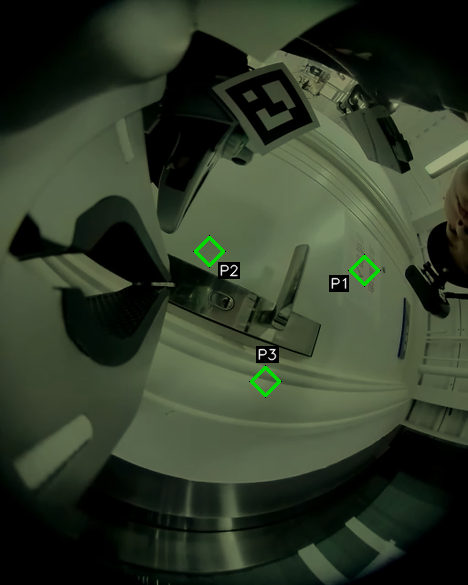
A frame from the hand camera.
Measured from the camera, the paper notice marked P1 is 33.5 cm away.
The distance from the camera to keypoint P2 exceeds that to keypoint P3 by 4.4 cm.
